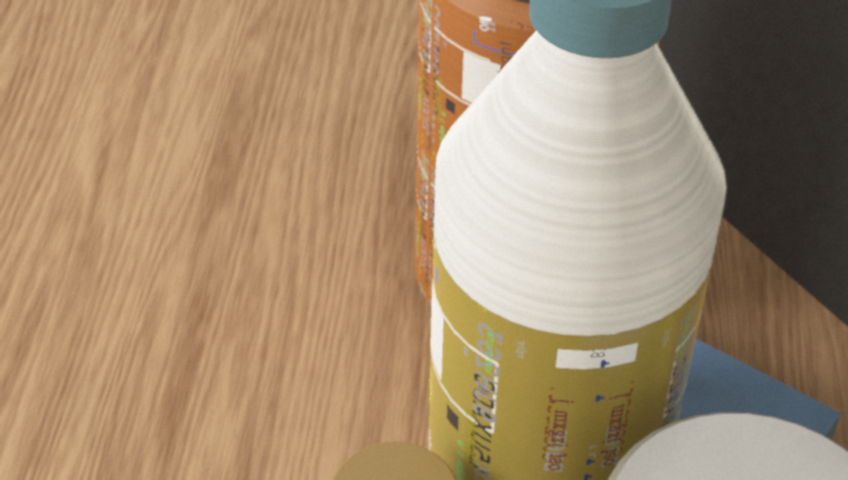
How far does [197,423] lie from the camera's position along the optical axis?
0.481m

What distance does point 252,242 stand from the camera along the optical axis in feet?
1.764

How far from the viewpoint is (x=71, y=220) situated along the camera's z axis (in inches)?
21.43

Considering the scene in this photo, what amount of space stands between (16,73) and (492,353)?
1.006ft

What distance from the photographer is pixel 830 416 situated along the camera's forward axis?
464 millimetres

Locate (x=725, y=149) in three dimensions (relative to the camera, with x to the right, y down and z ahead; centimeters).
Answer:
(10.5, -3.1, 53.2)

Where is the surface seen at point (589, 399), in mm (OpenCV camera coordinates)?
(40, 39, 371)

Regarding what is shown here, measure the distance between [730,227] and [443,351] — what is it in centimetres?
19.1

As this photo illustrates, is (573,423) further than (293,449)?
No

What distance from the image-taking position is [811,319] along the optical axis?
0.516m

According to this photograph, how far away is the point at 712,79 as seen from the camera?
0.523 meters

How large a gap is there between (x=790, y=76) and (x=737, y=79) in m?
0.026

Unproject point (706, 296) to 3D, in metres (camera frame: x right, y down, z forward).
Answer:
(0.096, 0.019, 0.522)

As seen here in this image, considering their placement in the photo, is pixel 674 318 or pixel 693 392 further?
pixel 693 392

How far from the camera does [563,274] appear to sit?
34.1cm

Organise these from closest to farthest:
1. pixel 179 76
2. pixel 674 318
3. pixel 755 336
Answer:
pixel 674 318 < pixel 755 336 < pixel 179 76

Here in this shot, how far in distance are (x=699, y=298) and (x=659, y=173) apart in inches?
1.79

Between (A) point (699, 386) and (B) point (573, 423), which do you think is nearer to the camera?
(B) point (573, 423)

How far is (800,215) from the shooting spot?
0.511 meters

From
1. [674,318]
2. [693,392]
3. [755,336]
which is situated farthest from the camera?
[755,336]

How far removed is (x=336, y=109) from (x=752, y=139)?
162 mm

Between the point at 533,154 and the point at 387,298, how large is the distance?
0.191 meters

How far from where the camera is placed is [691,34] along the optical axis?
523 mm
